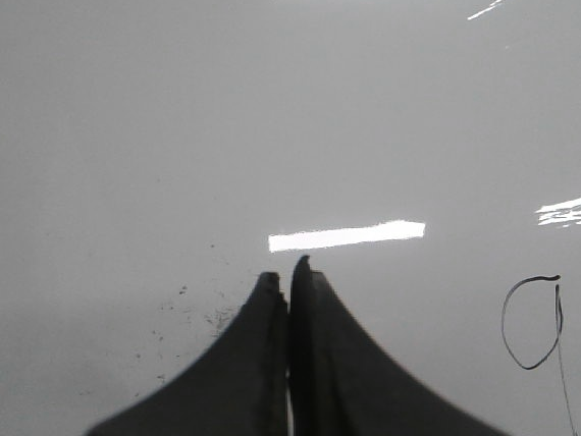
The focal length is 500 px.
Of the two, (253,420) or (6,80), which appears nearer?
(253,420)

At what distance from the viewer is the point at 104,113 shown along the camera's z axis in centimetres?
40.5

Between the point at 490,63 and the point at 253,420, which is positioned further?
the point at 490,63

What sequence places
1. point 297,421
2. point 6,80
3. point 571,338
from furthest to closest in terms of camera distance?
1. point 571,338
2. point 6,80
3. point 297,421

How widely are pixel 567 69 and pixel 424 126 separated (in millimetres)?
144

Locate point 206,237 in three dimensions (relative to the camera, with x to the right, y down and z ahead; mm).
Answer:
(-69, 16, 410)

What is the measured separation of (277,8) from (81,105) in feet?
0.60

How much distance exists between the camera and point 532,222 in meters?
0.44

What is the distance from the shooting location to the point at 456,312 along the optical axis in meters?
0.43

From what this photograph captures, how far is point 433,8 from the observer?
0.44 metres

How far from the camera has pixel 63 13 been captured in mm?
403

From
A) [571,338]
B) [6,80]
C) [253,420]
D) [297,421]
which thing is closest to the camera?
[253,420]

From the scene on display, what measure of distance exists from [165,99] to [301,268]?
0.33 metres

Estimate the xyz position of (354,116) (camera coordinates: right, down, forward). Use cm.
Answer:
(5.5, -8.8, 42.9)

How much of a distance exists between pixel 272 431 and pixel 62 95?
40.3cm

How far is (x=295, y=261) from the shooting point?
41.7 cm

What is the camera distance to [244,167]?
41.7 cm

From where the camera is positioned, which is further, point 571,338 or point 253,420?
point 571,338

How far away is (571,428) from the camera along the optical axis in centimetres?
42.6

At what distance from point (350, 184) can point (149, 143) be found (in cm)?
17.1

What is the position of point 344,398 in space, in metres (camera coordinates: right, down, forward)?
(0.007, 0.025, 0.070)

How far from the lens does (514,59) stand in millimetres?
444

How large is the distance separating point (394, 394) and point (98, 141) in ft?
1.26
